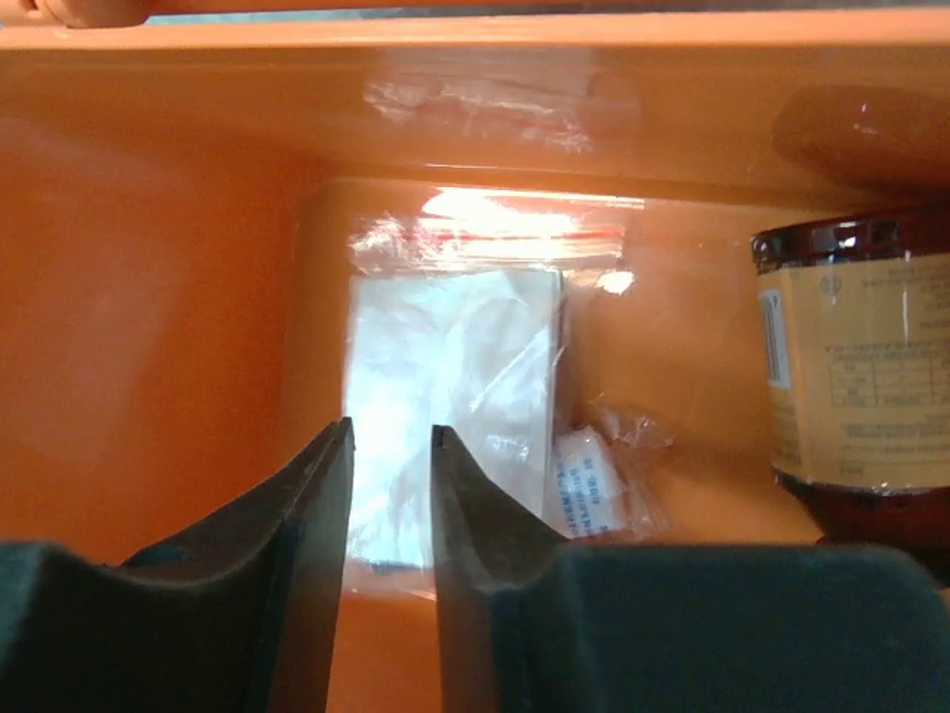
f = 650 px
Query: On which side, left or right, of the fingers is the brown bottle at pixel 872,281? Tell me briefly.
Result: Right for the brown bottle at pixel 872,281.
Query: Is the brown bottle at pixel 872,281 beyond where the jaws end up after a 34 millimetres advance along their pointing direction? (yes/no)
Result: No
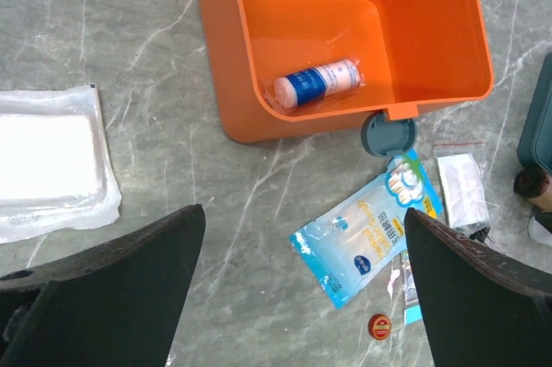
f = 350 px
Query: On which side, left or right, of the fingers is the blue packet at pixel 348,244? Tell me briefly.
Result: Right for the blue packet at pixel 348,244.
Query: Is the blue packet at pixel 348,244 beyond where the jaws end up after a 160 millimetres advance along their pointing direction? (yes/no)
Result: No
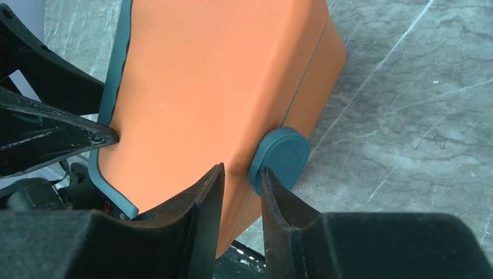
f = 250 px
Query: On which side, left or right, of the fingers is the round teal latch at pixel 283,150? Tell me briefly.
Result: Right for the round teal latch at pixel 283,150.
Query: Is the round teal latch at pixel 283,150 beyond where the jaws end up after a 30 millimetres advance along their pointing direction? (yes/no)
Result: No
